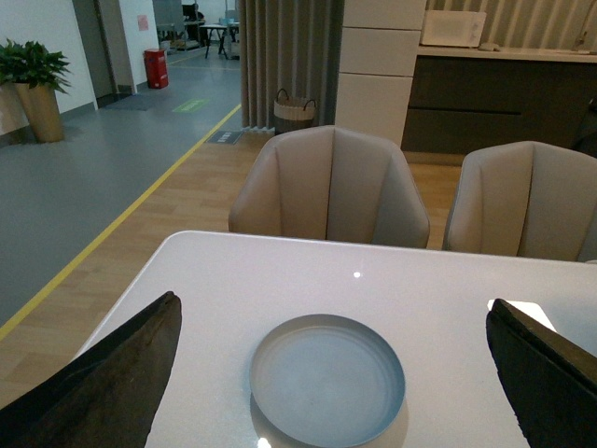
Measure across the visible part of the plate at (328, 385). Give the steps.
Physical size ≈ 19.9 cm
Edge pixels: (250, 381), (404, 381)
Size in pixels = 404 - 250 = 154 px
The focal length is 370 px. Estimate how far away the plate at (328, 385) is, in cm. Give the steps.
Depth = focal length × physical size / size in pixels = 370 × 19.9 / 154 = 47.8 cm
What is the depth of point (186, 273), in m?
0.71
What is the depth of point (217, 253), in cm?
77.6
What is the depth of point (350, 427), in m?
0.43
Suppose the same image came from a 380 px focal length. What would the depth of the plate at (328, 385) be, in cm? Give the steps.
Depth = focal length × physical size / size in pixels = 380 × 19.9 / 154 = 49.1 cm
